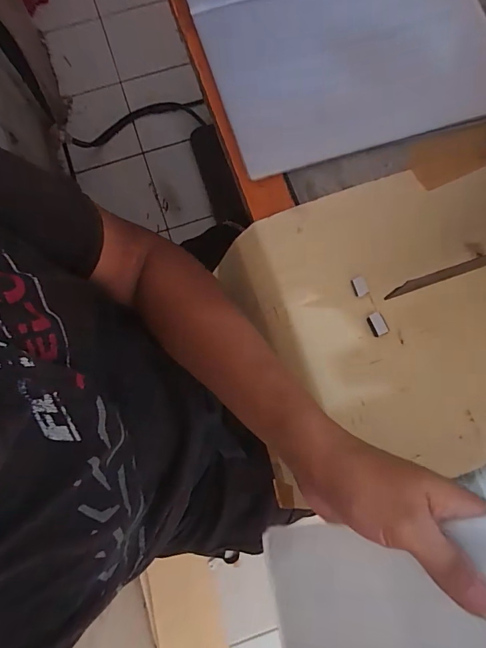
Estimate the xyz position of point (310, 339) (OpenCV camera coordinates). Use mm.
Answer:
(68, 15, 393)

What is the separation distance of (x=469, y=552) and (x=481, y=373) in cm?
20.6

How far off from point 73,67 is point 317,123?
4.965 ft

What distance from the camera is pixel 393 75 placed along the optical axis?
0.450 meters

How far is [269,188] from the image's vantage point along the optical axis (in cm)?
42.8

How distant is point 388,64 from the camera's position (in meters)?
0.454

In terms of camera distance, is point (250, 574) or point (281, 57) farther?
point (250, 574)

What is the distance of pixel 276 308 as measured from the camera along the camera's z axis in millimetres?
411

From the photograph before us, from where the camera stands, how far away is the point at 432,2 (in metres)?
0.485

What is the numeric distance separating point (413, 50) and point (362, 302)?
317mm

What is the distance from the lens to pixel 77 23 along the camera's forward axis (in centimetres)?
155.4

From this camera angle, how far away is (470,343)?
39.2 centimetres

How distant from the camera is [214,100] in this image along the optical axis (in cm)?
45.9

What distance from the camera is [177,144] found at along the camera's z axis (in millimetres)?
1363

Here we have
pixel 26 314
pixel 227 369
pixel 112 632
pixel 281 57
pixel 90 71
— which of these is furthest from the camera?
pixel 90 71

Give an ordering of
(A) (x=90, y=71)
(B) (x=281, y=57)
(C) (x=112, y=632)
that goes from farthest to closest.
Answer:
(A) (x=90, y=71) > (C) (x=112, y=632) > (B) (x=281, y=57)

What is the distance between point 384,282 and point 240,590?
1055 mm

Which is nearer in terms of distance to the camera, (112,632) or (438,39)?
(438,39)

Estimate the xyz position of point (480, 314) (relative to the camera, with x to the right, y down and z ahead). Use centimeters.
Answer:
(24.0, -1.0, 39.5)

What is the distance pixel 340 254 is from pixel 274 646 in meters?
1.128

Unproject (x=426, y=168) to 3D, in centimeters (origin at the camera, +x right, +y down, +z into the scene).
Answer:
(20.5, -17.4, 43.7)

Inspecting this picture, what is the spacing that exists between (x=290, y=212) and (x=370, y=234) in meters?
0.089

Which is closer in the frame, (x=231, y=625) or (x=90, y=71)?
(x=231, y=625)
